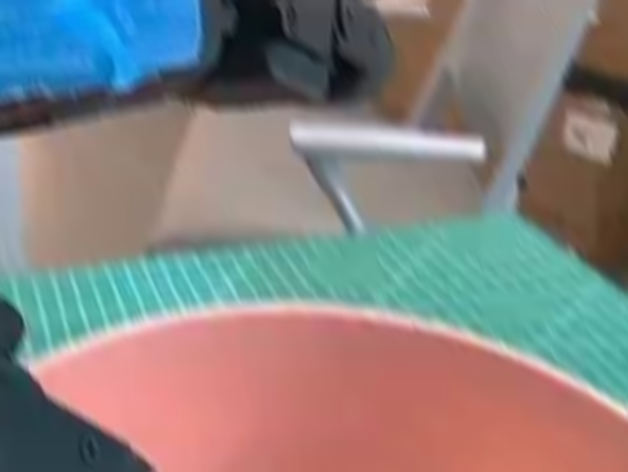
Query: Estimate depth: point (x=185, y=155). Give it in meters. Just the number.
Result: 1.25
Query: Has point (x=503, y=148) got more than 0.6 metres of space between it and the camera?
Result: Yep.
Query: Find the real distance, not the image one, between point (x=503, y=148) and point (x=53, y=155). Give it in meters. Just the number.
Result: 1.55
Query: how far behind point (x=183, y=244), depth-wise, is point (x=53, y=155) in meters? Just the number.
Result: 1.22
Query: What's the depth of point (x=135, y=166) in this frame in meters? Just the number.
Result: 2.24
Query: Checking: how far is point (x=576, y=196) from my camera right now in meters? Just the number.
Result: 1.86
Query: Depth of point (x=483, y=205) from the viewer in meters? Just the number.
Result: 1.04
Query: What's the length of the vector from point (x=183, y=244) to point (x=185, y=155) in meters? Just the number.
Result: 0.26
